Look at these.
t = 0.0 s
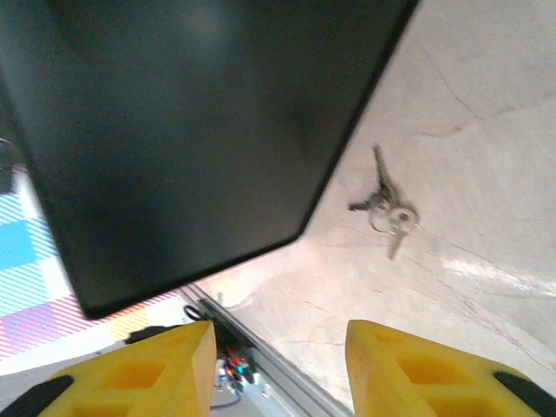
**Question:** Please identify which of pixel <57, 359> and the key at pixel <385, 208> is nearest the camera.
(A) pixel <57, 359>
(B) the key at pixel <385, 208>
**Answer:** B

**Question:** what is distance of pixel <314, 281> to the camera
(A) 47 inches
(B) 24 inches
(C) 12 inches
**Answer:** C

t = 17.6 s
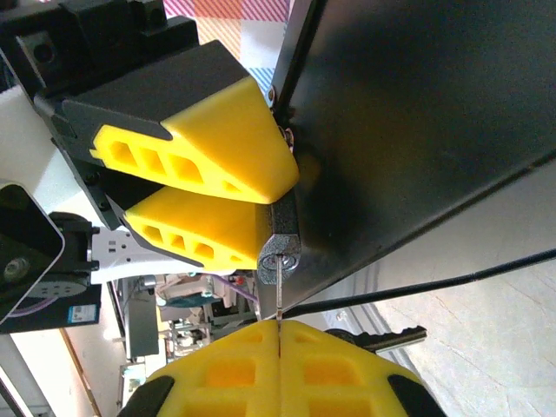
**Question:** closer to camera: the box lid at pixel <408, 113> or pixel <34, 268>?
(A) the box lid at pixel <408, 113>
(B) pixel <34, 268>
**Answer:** A

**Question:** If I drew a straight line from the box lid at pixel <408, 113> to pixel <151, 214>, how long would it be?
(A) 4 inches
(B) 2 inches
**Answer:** A

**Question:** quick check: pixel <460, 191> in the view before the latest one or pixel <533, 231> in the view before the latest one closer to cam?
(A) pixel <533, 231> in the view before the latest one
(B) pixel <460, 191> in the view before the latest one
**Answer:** A

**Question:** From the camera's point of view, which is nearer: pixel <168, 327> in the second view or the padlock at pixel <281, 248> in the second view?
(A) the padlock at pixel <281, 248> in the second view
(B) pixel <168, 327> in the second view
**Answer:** A

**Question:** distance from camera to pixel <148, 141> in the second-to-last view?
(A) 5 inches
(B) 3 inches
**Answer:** A

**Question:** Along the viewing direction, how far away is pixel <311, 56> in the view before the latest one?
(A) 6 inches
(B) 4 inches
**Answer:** A

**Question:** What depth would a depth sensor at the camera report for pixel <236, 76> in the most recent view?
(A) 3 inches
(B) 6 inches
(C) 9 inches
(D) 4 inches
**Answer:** D

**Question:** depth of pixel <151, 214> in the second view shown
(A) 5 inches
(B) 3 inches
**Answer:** A

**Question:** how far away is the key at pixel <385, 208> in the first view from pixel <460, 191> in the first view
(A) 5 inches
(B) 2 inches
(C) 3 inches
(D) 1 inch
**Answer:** B

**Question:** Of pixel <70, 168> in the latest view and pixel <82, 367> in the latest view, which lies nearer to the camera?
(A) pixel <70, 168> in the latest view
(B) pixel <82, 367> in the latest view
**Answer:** A

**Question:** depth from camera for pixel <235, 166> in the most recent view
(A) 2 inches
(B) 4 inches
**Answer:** B

